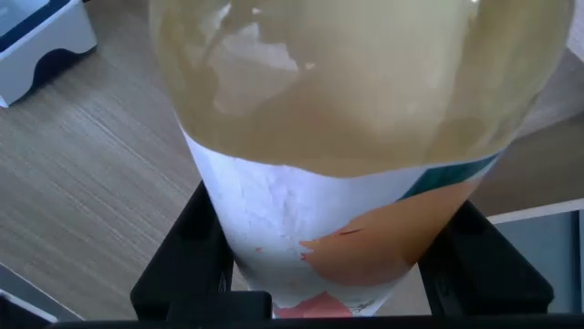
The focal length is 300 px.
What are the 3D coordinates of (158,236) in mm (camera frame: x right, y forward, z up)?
(-122, 273, -68)

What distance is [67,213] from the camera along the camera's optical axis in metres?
0.25

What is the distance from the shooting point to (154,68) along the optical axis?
336 mm

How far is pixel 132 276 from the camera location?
0.25 metres

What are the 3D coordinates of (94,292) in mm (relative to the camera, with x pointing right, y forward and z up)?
(-159, 239, -105)

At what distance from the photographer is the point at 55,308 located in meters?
0.23

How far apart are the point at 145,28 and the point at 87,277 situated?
0.898ft

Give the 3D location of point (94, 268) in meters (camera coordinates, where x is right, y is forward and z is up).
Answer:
(-0.162, 0.244, -0.088)

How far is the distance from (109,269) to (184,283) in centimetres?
22.7

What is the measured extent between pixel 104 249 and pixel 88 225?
0.084 ft

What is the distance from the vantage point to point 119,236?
0.26 meters

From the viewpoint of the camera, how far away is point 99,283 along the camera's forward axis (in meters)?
0.24

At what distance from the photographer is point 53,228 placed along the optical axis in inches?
9.55

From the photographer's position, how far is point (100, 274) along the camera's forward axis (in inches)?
9.63

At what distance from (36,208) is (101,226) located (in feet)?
0.16

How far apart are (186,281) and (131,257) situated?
0.743ft

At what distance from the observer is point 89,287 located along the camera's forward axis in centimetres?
23.9
